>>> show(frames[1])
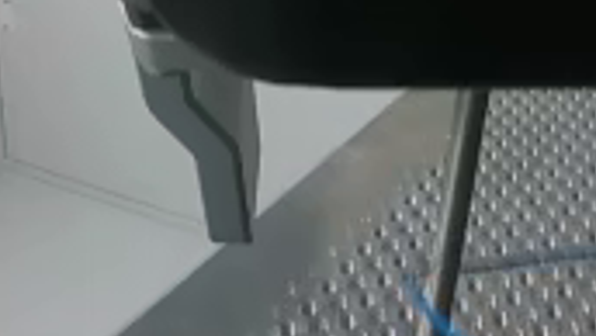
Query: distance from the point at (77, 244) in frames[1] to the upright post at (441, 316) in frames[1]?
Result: I get 54.3 inches.
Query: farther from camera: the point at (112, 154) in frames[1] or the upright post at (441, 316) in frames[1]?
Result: The point at (112, 154) in frames[1] is further away.
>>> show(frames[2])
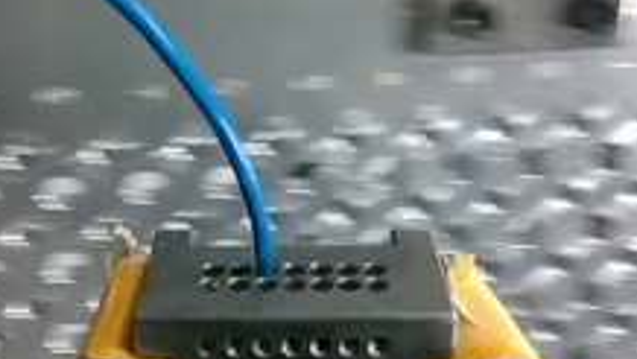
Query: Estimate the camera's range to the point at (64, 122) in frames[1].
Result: 71.3 inches, roughly.
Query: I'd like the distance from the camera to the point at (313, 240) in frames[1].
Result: The camera is 21.2 inches from the point at (313, 240) in frames[1].
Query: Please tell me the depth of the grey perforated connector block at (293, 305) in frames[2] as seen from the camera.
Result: It's about 4.5 inches away.
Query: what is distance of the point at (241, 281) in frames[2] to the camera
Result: It's 4.6 inches away.
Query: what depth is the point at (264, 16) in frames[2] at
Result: Approximately 8.0 inches.
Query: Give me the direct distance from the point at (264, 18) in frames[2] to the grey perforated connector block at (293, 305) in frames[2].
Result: That's roughly 4.2 inches.
